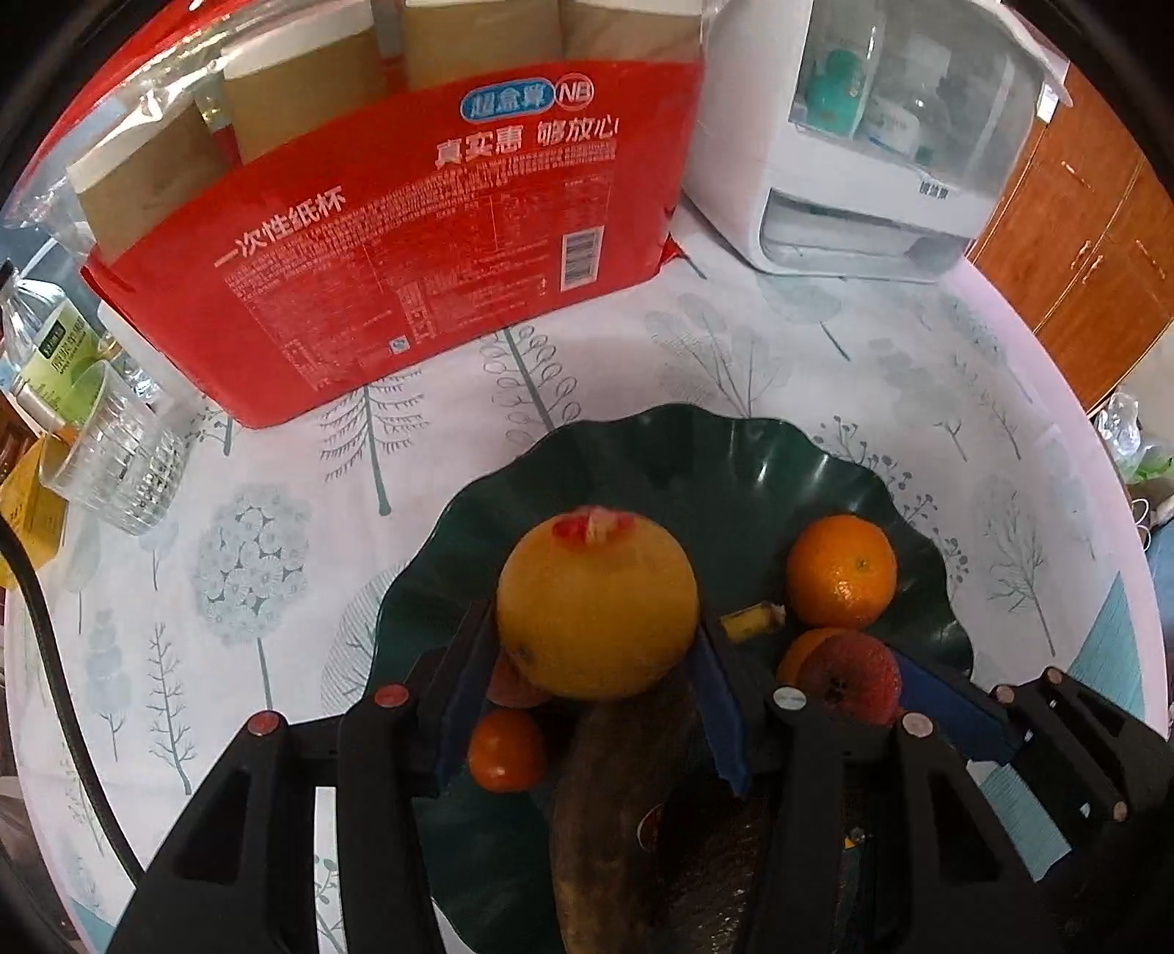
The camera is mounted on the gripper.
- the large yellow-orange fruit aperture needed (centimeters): 4.9
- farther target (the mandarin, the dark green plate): dark green plate
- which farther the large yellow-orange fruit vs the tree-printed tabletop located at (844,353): tree-printed tabletop
